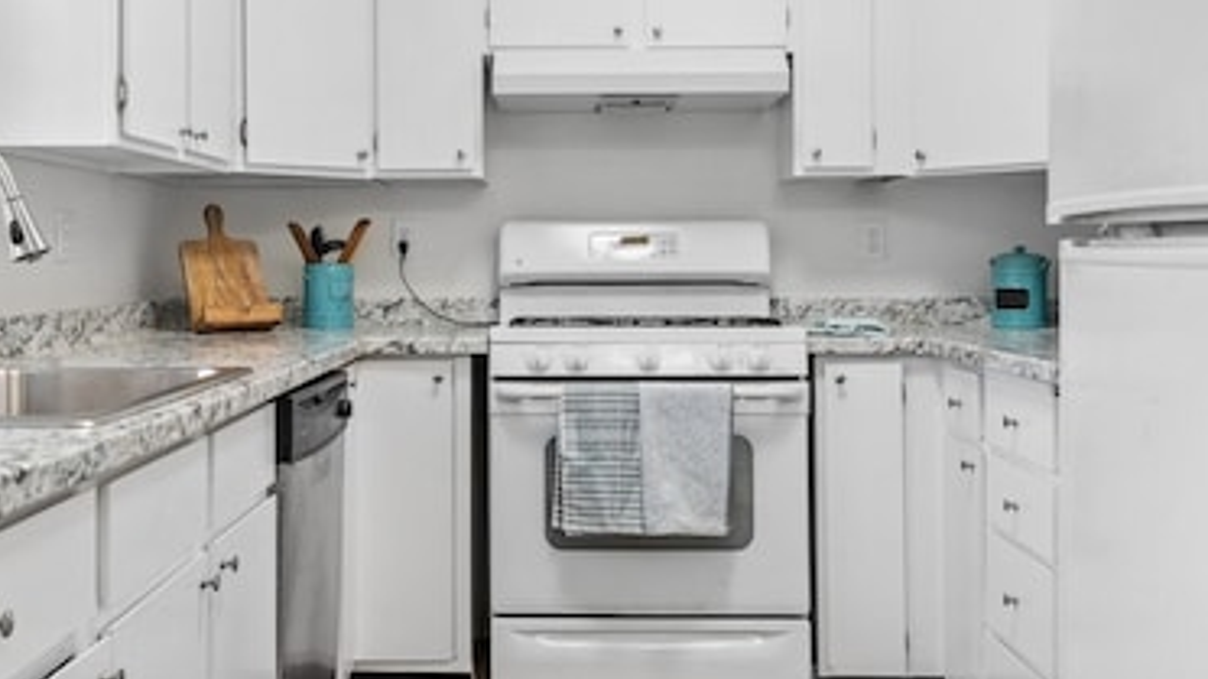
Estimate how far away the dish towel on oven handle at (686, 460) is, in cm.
289.8
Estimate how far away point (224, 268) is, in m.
3.23
